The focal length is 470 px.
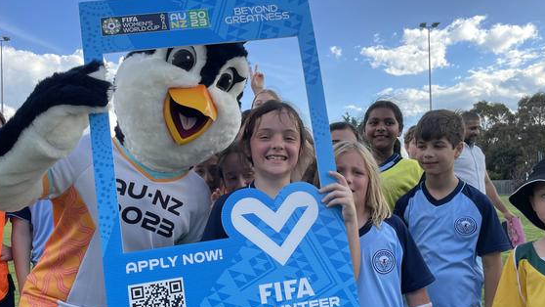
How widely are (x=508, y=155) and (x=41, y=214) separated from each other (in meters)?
38.9

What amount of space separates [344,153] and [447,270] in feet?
2.60

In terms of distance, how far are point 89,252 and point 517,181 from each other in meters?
33.2

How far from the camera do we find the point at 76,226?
166 cm

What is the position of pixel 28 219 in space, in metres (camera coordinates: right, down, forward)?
(-1.56, 0.42, 2.97)

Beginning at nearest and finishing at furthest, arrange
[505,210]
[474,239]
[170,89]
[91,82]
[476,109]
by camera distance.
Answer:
[91,82] < [170,89] < [474,239] < [505,210] < [476,109]

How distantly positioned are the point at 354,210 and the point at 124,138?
34.4 inches

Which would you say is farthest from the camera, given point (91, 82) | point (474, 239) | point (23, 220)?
point (23, 220)

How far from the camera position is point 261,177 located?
1.68 meters

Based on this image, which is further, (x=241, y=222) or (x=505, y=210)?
(x=505, y=210)

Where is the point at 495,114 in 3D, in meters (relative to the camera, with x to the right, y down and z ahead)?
(18.78, -3.25, 40.57)

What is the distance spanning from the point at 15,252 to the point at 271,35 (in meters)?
2.44

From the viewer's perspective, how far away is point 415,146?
8.13 ft

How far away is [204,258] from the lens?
1300 millimetres

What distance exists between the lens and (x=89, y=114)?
4.27 ft

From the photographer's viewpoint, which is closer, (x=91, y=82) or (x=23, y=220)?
(x=91, y=82)

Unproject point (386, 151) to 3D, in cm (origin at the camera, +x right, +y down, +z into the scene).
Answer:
(71, -2, 298)

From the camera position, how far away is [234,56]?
1.78 meters

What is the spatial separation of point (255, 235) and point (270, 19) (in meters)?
0.63

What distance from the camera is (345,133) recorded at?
2661mm

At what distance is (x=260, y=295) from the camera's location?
4.33 ft

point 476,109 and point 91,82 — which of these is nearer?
point 91,82

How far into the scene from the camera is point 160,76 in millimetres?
1626
